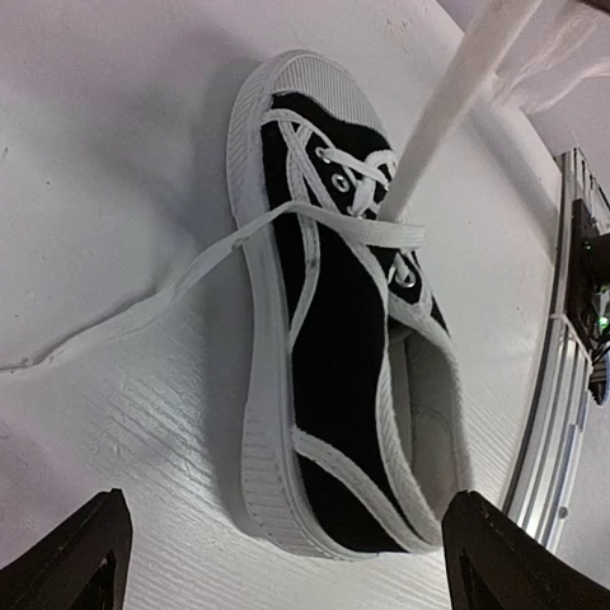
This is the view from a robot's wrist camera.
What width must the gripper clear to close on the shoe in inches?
2.7
